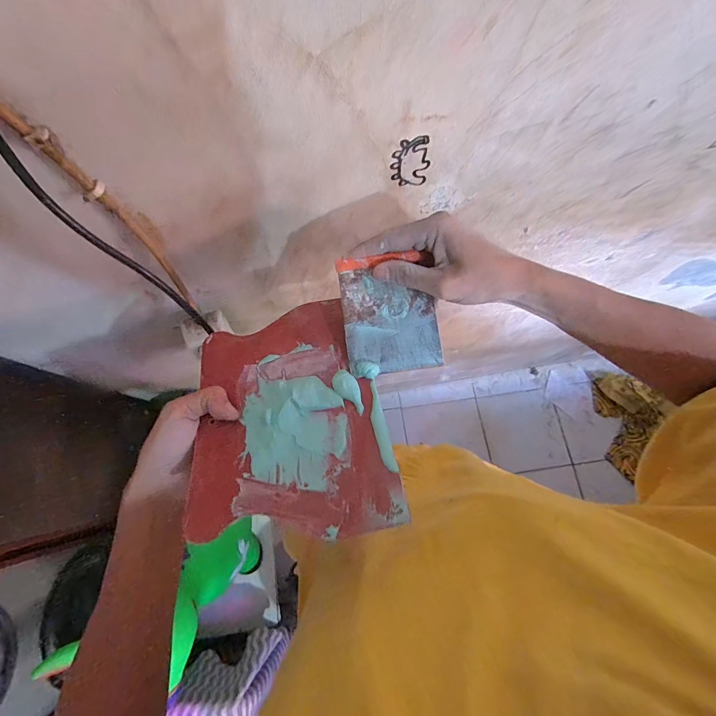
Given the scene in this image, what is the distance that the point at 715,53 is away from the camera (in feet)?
0.899

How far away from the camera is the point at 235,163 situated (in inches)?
11.84

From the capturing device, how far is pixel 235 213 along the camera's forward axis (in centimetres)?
35.9

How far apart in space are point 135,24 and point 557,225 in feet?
1.509

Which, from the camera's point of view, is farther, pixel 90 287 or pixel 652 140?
pixel 90 287

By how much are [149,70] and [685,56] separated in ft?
1.257

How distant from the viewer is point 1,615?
505 mm

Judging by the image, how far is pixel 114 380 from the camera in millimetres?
688

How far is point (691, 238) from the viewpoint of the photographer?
55.1 centimetres

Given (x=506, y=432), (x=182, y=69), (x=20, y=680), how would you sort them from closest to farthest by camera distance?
(x=182, y=69) < (x=20, y=680) < (x=506, y=432)

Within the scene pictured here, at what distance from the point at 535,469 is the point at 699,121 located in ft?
4.246

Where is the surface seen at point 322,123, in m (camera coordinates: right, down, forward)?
(-0.027, -0.179, 0.274)

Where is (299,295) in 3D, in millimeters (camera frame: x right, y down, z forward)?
(-85, -91, 525)

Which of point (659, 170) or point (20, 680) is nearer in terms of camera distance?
point (659, 170)

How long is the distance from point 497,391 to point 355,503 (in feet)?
4.448

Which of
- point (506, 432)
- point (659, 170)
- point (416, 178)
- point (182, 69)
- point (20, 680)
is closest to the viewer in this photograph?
point (182, 69)

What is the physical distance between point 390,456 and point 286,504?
76 millimetres

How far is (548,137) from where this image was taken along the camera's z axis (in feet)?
1.063

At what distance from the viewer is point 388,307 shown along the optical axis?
309 millimetres

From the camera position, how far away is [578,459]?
1.387 metres

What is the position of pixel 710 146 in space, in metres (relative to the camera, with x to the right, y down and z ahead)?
(0.365, -0.219, 0.373)

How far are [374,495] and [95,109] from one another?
317 millimetres

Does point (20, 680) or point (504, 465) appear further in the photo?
point (504, 465)
